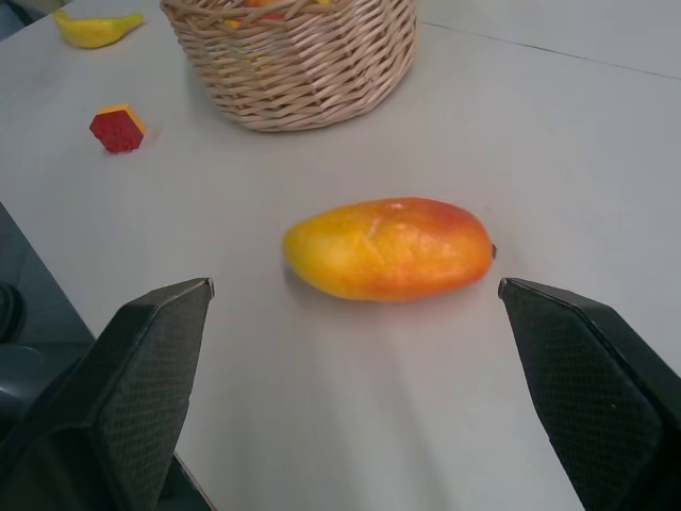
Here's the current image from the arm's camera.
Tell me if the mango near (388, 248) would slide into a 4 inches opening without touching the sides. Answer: yes
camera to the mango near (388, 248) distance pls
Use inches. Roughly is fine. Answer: In this image, the depth of the mango near (388, 248) is roughly 8 inches.
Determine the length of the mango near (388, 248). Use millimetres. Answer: A ruler laid along the mango near (388, 248) would read about 105 millimetres.
